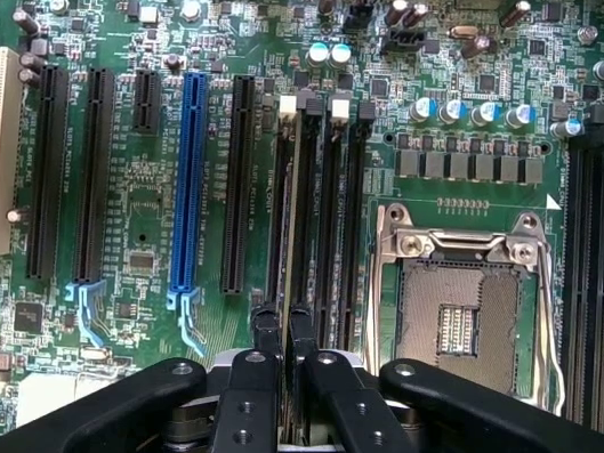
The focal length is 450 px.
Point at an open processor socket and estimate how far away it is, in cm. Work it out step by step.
Position in the image: (456, 317)
Edges: (369, 302), (552, 313)
Size in the image = √((552 − 369)² + (313 − 302)²) = 183 px
Actual size ≈ 7.4 cm
Distance from the camera = focal length × actual size ÷ size in the image = 450 × 7.4 ÷ 183 = 18.2 cm
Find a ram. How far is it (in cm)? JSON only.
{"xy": [295, 216], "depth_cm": 18.6}
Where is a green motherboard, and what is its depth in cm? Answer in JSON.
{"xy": [131, 216], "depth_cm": 19.3}
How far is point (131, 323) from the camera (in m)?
0.192
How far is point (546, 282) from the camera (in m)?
0.183
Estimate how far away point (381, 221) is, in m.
0.187
